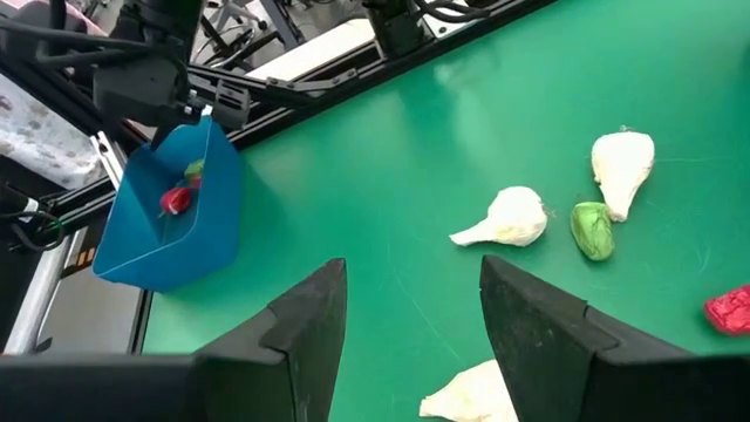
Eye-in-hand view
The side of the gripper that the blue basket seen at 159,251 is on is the left.
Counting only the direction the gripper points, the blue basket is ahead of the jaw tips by 21.3 cm.
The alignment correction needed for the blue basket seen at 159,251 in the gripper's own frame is 20.8 cm to the left and 10.1 cm down.
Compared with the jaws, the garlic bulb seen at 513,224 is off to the right.
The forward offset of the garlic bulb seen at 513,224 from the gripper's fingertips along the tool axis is 14.8 cm.
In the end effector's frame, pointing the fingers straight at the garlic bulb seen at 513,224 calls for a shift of 8.6 cm to the right and 4.7 cm down.
